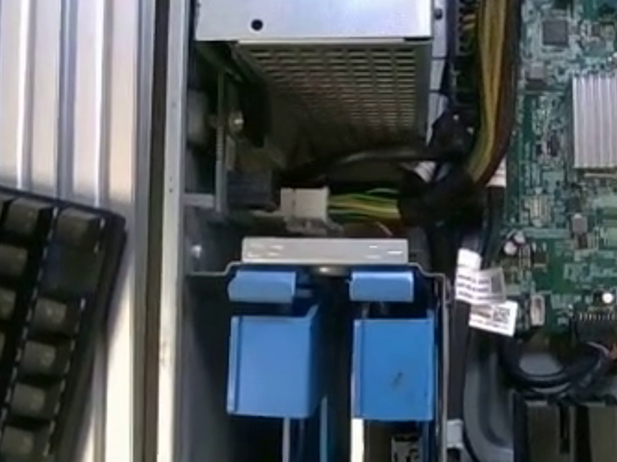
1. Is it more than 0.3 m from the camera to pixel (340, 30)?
No.
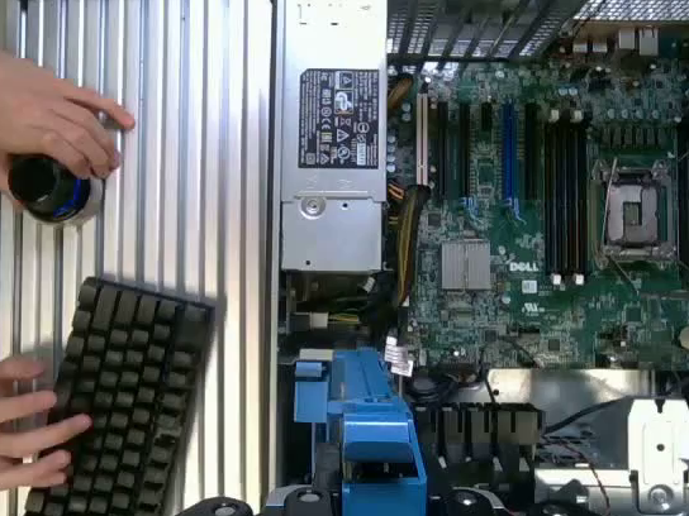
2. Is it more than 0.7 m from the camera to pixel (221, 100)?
No.
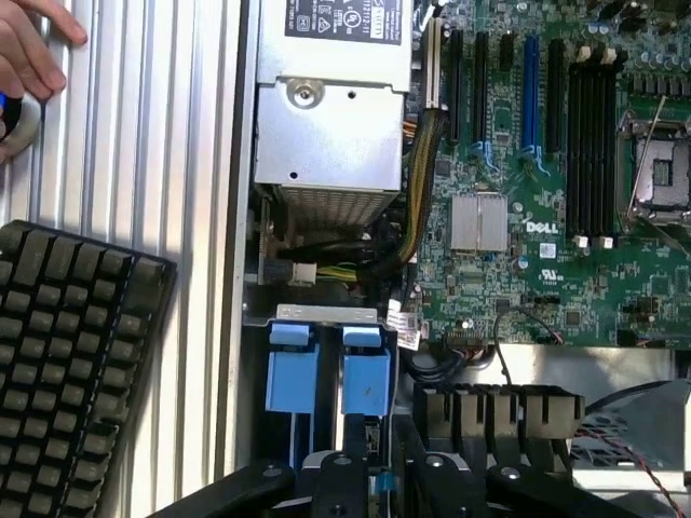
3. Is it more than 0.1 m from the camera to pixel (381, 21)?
Yes.
